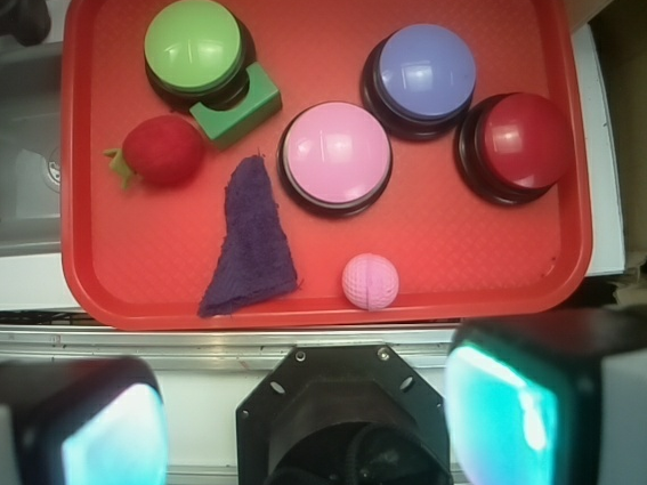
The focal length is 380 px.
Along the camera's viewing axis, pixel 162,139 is 24.9cm out.
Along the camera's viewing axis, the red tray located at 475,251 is 29.3cm out.
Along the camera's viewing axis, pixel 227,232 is 28.0cm out.
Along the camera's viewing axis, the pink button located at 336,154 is 25.8cm out.
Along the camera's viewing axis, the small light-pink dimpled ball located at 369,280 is 26.1cm out.
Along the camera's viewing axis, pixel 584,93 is 31.7cm out.
